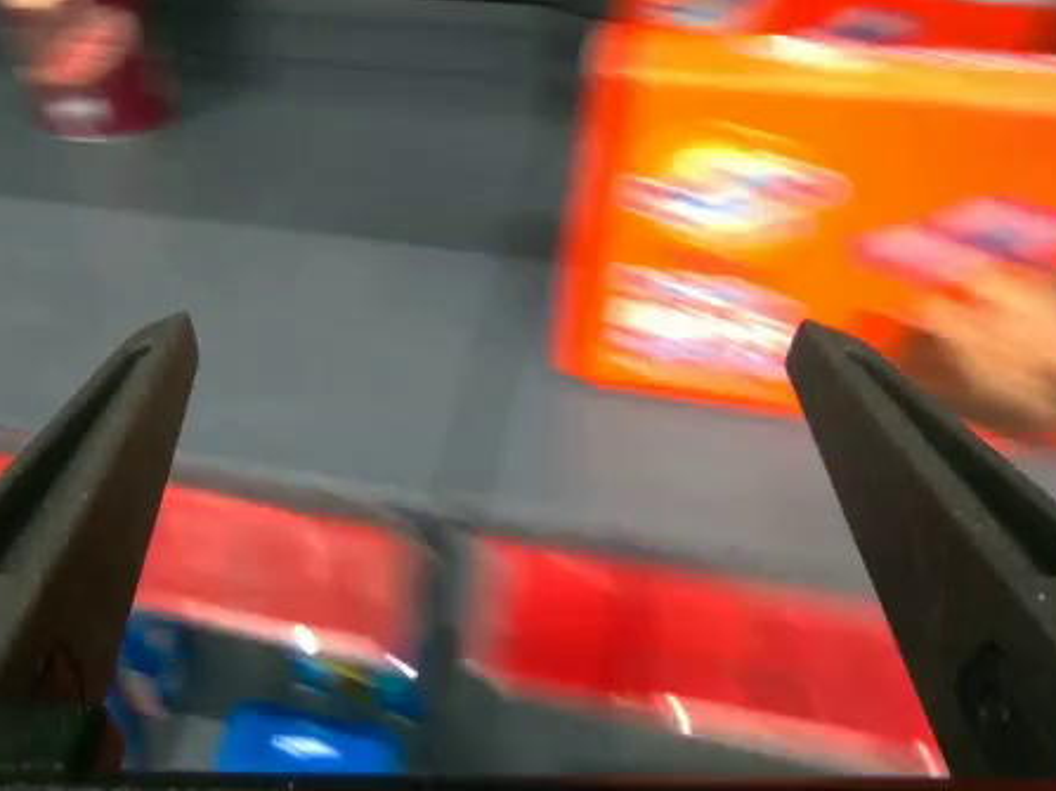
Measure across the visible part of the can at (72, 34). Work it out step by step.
Actual size ≈ 6.0 cm
Edges: (14, 46), (142, 20)
Apparent size = √((142 - 14)² + (46 - 20)²) = 131 px
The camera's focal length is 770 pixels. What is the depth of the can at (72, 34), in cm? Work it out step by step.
Depth = focal length · actual size / apparent size = 770 · 6.0 / 131 = 35.3 cm
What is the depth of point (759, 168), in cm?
18.4
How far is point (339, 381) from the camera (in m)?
0.243
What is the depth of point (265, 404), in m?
0.235
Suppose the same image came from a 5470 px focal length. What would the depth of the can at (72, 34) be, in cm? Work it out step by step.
Depth = focal length · actual size / apparent size = 5470 · 6.0 / 131 = 250.5 cm
